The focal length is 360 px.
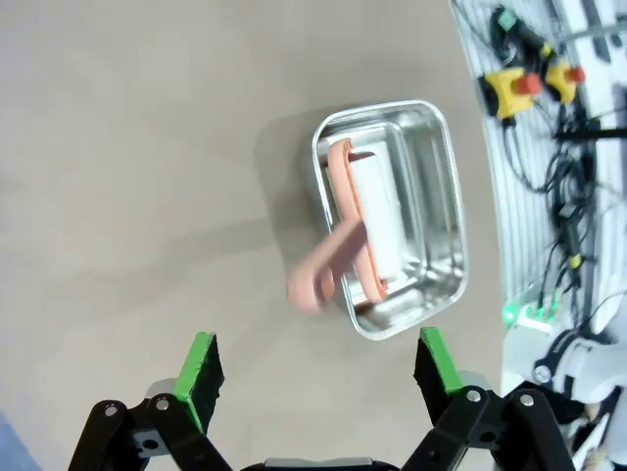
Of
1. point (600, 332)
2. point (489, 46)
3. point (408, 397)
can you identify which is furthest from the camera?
point (600, 332)

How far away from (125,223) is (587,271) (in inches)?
41.09

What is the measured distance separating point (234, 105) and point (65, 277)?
199 mm

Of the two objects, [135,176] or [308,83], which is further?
[308,83]

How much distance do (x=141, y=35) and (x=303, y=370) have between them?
1.098ft

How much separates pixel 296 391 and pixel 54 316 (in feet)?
0.778

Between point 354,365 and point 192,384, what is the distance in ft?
0.887

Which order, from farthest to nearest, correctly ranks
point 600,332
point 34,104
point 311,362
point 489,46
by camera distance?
1. point 600,332
2. point 489,46
3. point 311,362
4. point 34,104

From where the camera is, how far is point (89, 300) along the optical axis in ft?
0.824

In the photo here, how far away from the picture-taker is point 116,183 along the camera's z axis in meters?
0.247

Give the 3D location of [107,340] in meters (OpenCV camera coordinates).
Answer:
(-0.174, 0.084, 0.260)

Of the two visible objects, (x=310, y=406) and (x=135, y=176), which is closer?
(x=135, y=176)

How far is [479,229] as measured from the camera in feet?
1.280

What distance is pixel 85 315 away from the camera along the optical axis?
0.823ft

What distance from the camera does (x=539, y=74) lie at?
1.986ft

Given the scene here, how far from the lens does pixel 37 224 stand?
0.226 meters

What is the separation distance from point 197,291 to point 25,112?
0.702 feet

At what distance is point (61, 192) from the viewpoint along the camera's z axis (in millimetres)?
231

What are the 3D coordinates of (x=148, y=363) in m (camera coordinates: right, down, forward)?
(-0.143, 0.107, 0.276)

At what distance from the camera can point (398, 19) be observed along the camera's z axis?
1.022 ft

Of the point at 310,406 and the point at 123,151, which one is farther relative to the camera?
the point at 310,406

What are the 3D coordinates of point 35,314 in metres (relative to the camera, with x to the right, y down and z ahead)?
(-0.235, 0.062, 0.233)

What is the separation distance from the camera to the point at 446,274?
32.9 centimetres
